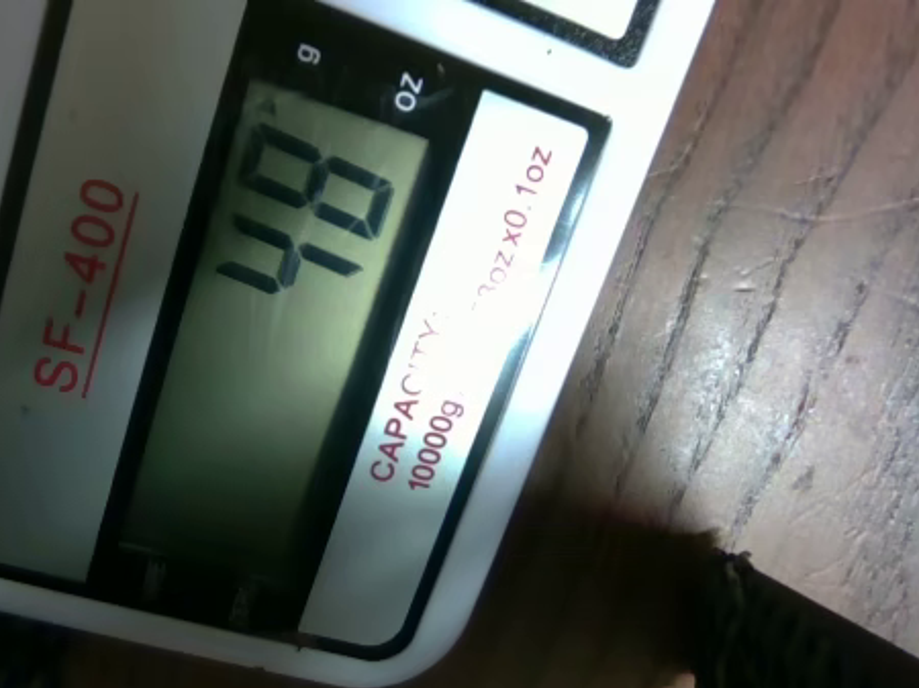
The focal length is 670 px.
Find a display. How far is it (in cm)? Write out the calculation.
Location: (323, 166)
Edges: (208, 563), (341, 111)
Span in pixels = √((341 - 208)² + (563 - 111)²) = 471 px
Actual span ≈ 5.3 cm
Distance from the camera = focal length · actual span / span in pixels = 670 · 5.3 / 471 = 7.5 cm
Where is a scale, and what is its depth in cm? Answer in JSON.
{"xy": [172, 248], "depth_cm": 7.0}
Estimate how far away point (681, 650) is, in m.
0.097
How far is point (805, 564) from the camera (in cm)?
9.5
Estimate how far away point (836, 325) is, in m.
0.089
